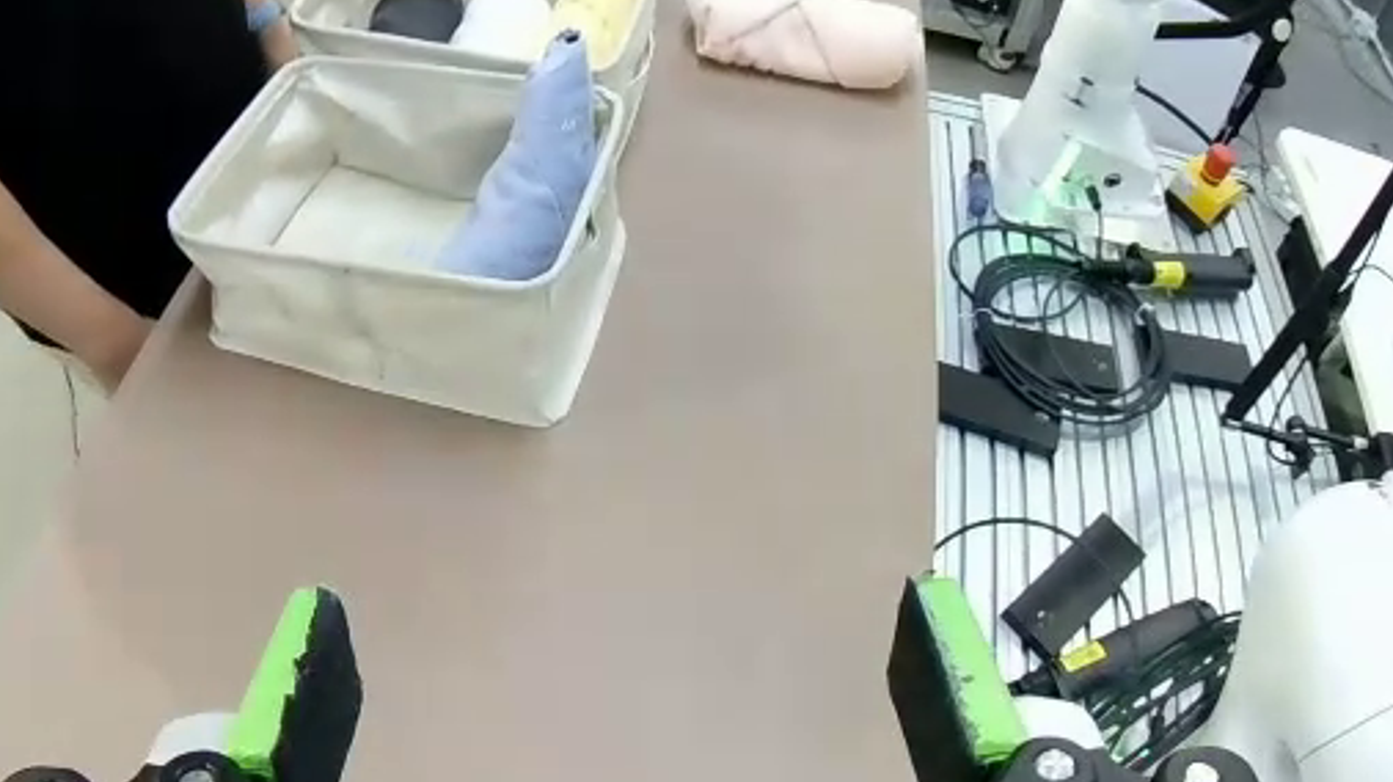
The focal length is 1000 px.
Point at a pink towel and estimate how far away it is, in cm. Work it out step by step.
Pixel: (802, 28)
Edges: (686, 12), (919, 53)
Apparent size = √((919 - 686)² + (53 - 12)²) = 237 px
Real size ≈ 23.8 cm
Depth = focal length · real size / apparent size = 1000 · 23.8 / 237 = 100.4 cm
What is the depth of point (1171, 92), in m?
2.224
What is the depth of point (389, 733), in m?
0.544
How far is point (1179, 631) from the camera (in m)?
0.713
